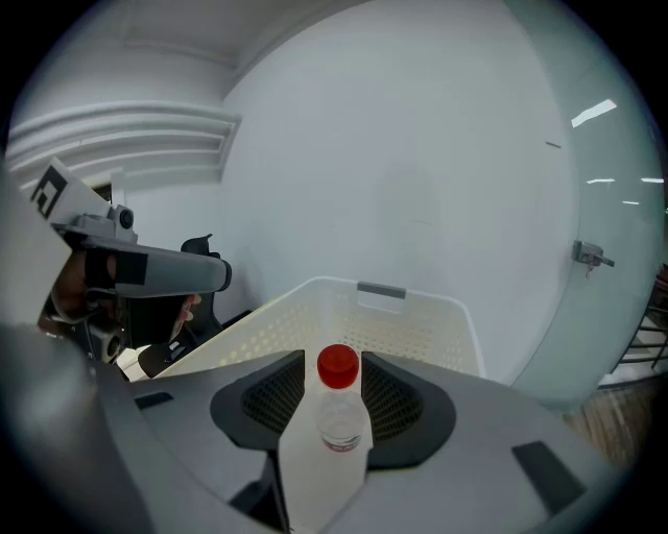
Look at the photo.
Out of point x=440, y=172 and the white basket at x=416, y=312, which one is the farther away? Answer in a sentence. That's point x=440, y=172.
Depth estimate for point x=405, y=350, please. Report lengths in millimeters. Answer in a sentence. The depth is 254 mm.
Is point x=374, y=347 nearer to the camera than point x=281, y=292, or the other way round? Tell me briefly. Looks like point x=374, y=347.
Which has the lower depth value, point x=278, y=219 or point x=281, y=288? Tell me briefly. Point x=278, y=219, I think.
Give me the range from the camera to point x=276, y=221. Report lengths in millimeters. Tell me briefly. 1056 mm, roughly.
